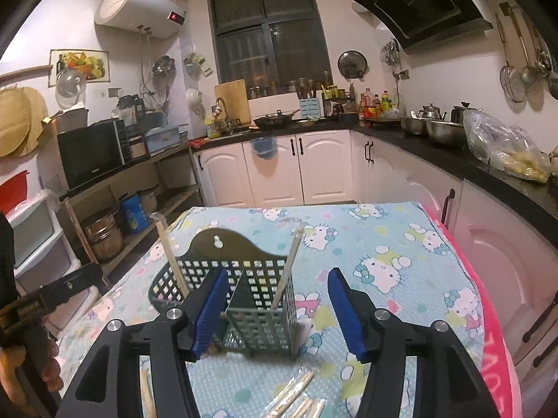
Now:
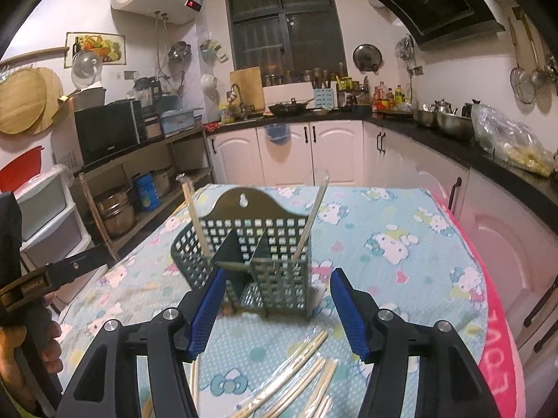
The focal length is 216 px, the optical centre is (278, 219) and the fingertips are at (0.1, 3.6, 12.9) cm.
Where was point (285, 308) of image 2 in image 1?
[269, 349]
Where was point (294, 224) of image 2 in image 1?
[274, 265]
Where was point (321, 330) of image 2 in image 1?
[307, 370]
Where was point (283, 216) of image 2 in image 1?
[260, 257]
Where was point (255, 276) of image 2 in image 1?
[234, 322]
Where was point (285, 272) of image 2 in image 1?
[264, 320]
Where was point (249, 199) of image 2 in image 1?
[223, 241]
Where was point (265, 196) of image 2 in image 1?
[240, 237]
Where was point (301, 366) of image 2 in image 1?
[287, 407]
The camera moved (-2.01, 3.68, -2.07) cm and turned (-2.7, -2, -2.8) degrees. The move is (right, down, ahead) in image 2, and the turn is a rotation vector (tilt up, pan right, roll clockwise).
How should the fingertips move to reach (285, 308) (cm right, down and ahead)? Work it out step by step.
Match in image 1: (269, 349)
Lens distortion: too large to triangulate
Estimated depth ≈ 27.0 cm
Right of the camera ≈ 1.0 cm
Down from the camera ≈ 11.9 cm
From the fingertips = (right, down, depth) - fingertips = (1.0, 11.9, 27.0) - (0.1, 3.6, 12.9) = (0.9, 8.3, 14.1) cm
Would closing now pinch that exact spot? no
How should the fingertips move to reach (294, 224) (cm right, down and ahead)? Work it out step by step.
Match in image 1: (274, 265)
Lens distortion: small
Without the rotation = (274, 265) rotated by (2.7, 2, 2.8) degrees = (280, 254)
Disparity in y = 254 - 224 = 30 px
Pixels from centre = 254 - 219 = 35 px
Depth = (focal length * move down - pixels from centre * move ahead) / disparity = (216 * 3.68 - 35 * (-2.07)) / 30 = (794.88 - (-72.45)) / 30 = 867.33 / 30 = 28.9 cm
Right of the camera ≈ 2.3 cm
Down from the camera ≈ 0.7 cm
From the fingertips = (right, down, depth) - fingertips = (2.3, 0.7, 28.9) - (0.1, 3.6, 12.9) = (2.2, -2.9, 16.0) cm
Would closing now pinch that exact spot? no
